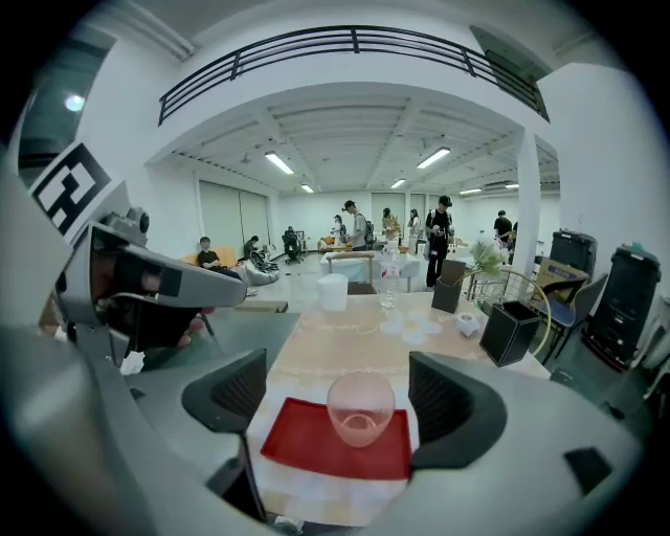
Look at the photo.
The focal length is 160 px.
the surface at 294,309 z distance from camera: 229.6 centimeters
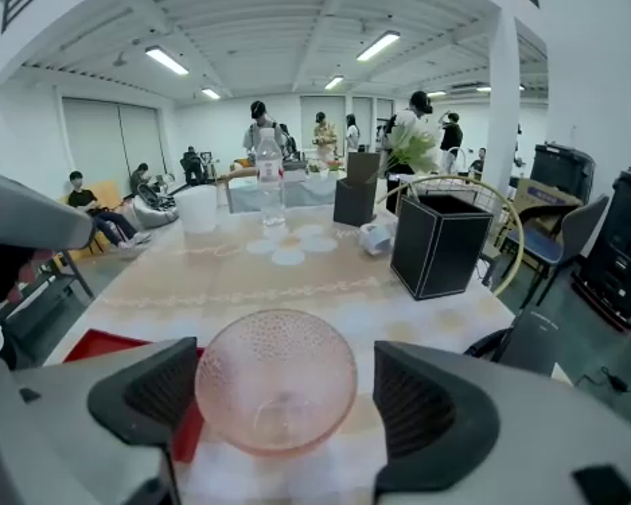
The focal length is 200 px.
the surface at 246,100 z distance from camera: 411.9 centimeters
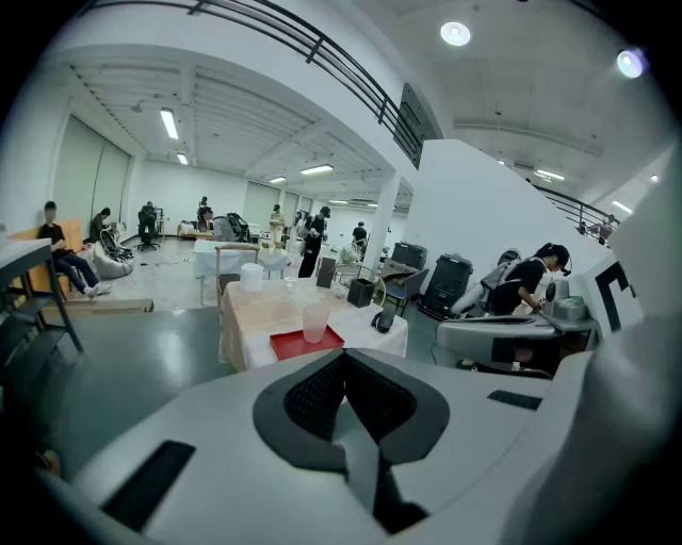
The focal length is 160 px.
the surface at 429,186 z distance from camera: 302.6 centimeters
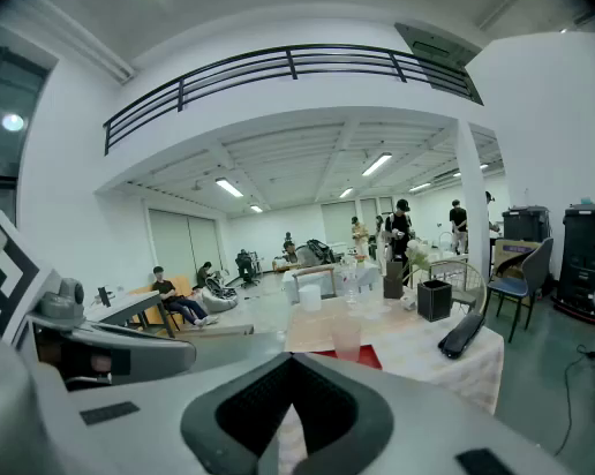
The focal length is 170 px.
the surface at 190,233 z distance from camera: 421.1 centimeters
